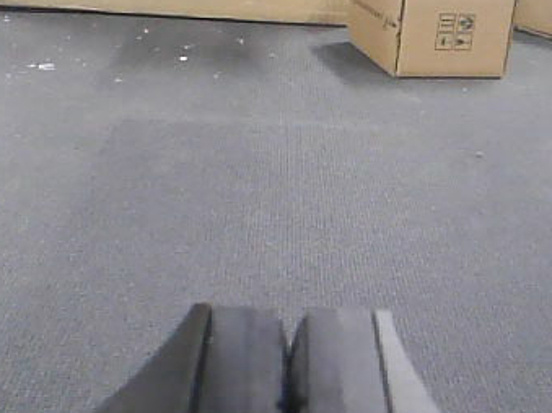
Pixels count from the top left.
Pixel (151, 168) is 0.0 cm above the tabletop.
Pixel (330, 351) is 14.4 cm above the tabletop.
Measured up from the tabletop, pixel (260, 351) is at 14.4 cm.
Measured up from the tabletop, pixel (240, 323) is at 14.3 cm.
